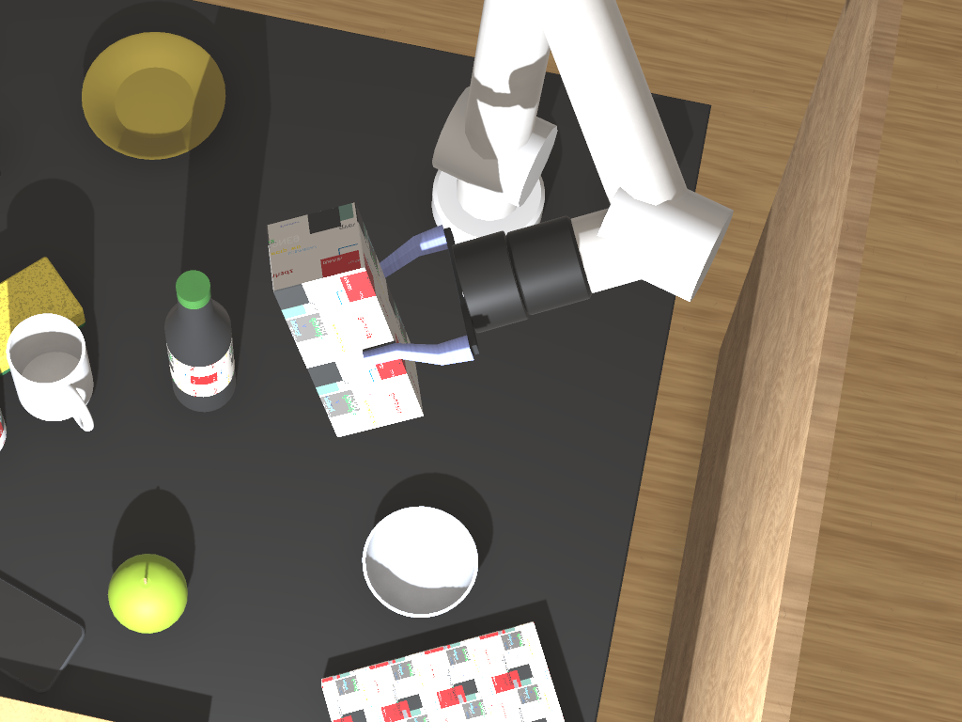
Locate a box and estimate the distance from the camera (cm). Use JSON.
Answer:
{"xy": [342, 318], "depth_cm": 218.0}

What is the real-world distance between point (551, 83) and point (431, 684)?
25.15 inches

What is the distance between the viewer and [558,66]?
2193 millimetres

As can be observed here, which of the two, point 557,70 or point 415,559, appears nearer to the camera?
point 415,559

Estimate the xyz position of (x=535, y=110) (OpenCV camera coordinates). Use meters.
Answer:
(0.050, -0.227, 2.434)

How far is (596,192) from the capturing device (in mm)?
2649

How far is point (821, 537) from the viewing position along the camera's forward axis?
10.478 ft

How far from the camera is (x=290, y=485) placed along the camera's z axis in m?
2.518

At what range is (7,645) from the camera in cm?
243.8

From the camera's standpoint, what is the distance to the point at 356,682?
2.429m

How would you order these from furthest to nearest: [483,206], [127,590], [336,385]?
[483,206] > [127,590] > [336,385]

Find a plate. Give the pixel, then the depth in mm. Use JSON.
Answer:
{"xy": [153, 95], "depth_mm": 2658}

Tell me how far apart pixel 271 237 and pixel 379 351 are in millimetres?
129

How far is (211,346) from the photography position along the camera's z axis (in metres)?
2.407

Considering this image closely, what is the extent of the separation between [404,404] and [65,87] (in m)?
0.604

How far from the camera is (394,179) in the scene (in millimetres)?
2642

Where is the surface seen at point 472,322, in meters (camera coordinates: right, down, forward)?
(-0.007, -0.031, 2.206)

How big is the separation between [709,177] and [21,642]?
126.0 centimetres

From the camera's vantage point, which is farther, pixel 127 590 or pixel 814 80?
pixel 814 80
